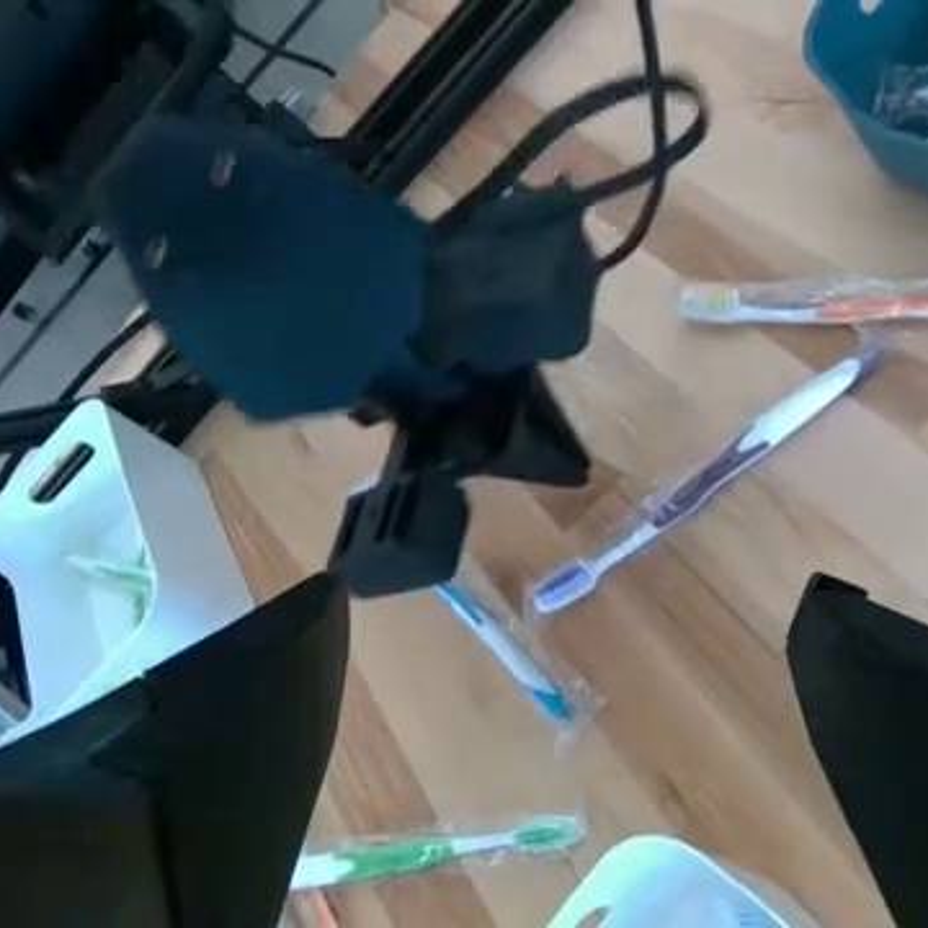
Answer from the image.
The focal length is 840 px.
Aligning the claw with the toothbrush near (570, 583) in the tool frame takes 2.5 cm to the right and 13.2 cm down.
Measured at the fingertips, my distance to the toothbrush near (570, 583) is 28.5 cm.
